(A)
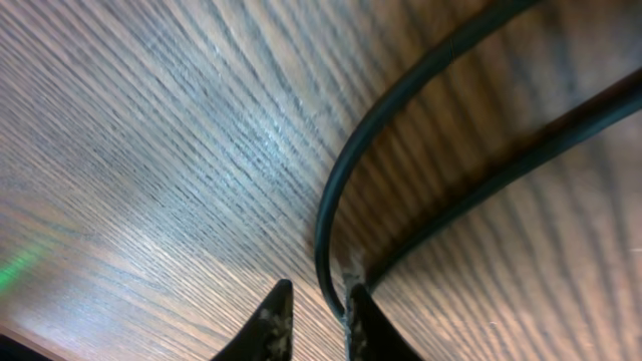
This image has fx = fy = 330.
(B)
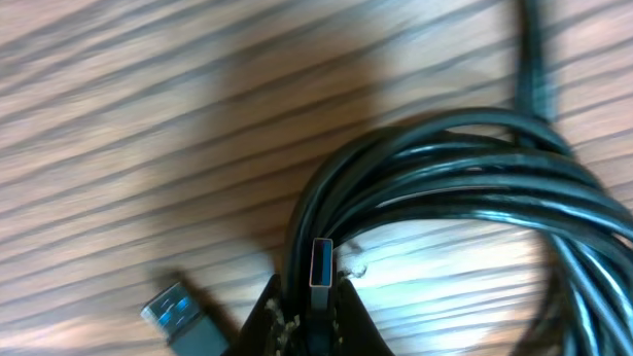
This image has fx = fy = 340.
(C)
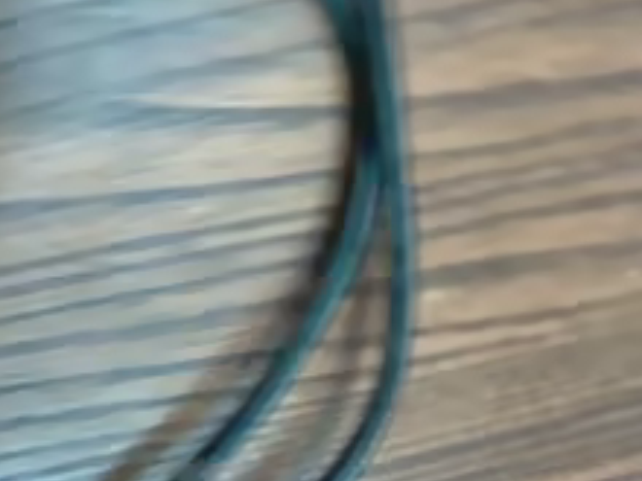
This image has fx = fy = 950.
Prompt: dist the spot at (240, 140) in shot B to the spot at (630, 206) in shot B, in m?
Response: They're about 0.111 m apart.

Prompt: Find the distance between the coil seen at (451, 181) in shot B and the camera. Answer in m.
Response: About 0.084 m.

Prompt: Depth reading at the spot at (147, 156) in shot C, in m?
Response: About 0.149 m.

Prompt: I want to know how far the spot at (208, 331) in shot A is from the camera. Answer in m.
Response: 0.151 m or so.

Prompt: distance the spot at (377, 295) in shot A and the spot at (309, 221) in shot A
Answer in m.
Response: My estimate is 0.036 m.

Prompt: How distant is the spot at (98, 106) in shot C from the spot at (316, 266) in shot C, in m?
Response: About 0.047 m apart.

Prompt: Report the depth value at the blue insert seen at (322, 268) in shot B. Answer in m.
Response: Close to 0.076 m.

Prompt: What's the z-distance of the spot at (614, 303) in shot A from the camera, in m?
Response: 0.084 m from the camera.

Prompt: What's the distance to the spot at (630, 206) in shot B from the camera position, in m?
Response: Approximately 0.094 m.

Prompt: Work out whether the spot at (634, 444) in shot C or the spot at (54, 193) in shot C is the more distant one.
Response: The spot at (634, 444) in shot C is further.

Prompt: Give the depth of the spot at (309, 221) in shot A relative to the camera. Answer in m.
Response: Around 0.091 m.

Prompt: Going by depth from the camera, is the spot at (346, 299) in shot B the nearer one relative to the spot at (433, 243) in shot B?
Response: yes

